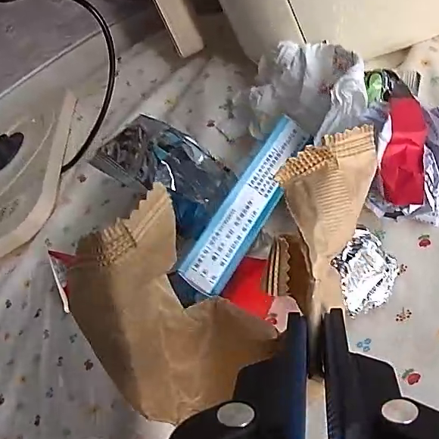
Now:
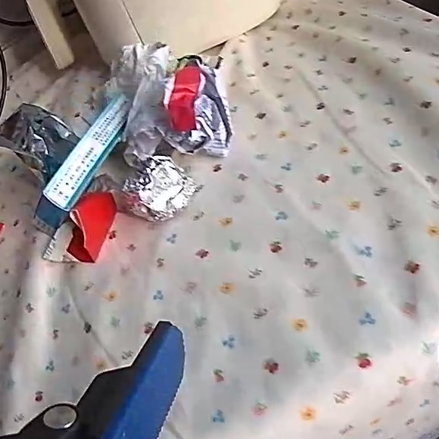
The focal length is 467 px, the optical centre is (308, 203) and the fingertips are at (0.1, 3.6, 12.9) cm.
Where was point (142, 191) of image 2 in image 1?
[335, 285]
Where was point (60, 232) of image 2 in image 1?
[202, 311]
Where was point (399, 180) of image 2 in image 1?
out of view
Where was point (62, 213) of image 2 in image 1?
[208, 297]
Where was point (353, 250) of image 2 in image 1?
out of view
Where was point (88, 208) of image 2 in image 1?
[240, 283]
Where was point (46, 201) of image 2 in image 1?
[184, 282]
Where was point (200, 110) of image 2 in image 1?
[425, 171]
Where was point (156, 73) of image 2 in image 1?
[352, 104]
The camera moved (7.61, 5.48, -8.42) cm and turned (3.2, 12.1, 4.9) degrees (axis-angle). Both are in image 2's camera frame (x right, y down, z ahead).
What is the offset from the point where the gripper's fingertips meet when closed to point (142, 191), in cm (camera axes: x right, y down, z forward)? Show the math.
Match in image 1: (335, 285)
Lens distortion: small
Corrected for the turn = (335, 285) rotated by (-3.2, -12.1, -4.9) degrees = (244, 315)
Shift in y = 315 − 191 = 124 px
Pixels from centre = 315 − 203 = 112 px
Depth = (focal length × move down − pixels from centre × move ahead) ÷ shift = (467 × 5.48 − 112 × (-8.42)) ÷ 124 = (2559.16 − (-943.04)) ÷ 124 = 3502.2 ÷ 124 = 28.2 cm
Right of the camera ≈ -10.5 cm
Down from the camera ≈ -0.8 cm
From the fingertips = (right, down, depth) − fingertips = (-10.5, -0.8, 28.2) − (0.1, 3.6, 12.9) = (-10.6, -4.4, 15.3) cm
Between the fingers? no
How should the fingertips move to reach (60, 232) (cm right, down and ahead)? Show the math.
Match in image 1: (202, 311)
Lens distortion: significant, but it mostly cancels in the depth
Corrected for the turn = (202, 311) rotated by (-3.2, -12.1, -4.9) degrees = (101, 362)
Shift in y = 362 − 232 = 130 px
Pixels from centre = 362 − 203 = 159 px
Depth = (focal length × move down − pixels from centre × move ahead) ÷ shift = (467 × 5.48 − 159 × (-8.42)) ÷ 130 = (2559.16 − (-1338.78)) ÷ 130 = 3897.94 ÷ 130 = 30.0 cm
Right of the camera ≈ -17.7 cm
Down from the camera ≈ 2.1 cm
From the fingertips = (right, down, depth) − fingertips = (-17.7, 2.1, 30.0) − (0.1, 3.6, 12.9) = (-17.8, -1.5, 17.1) cm
Between the fingers? no
